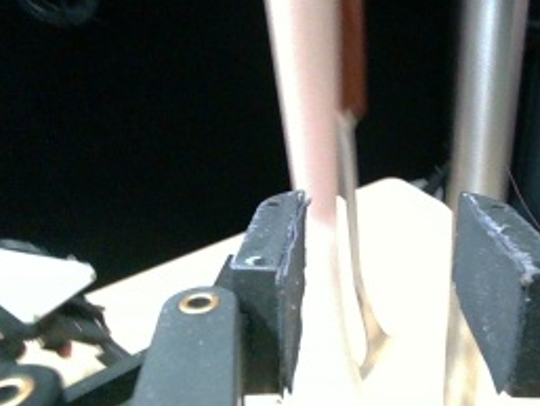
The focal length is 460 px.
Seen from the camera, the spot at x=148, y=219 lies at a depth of 127 cm.
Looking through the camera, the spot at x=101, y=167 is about 117 cm away.
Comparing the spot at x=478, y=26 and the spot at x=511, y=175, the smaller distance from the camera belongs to the spot at x=478, y=26.
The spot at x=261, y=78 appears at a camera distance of 123 cm.
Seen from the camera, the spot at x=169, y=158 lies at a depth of 122 cm.
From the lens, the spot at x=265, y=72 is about 123 cm away.
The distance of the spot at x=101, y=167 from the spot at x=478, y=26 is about 114 cm.
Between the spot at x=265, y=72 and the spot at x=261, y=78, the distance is 2 cm.
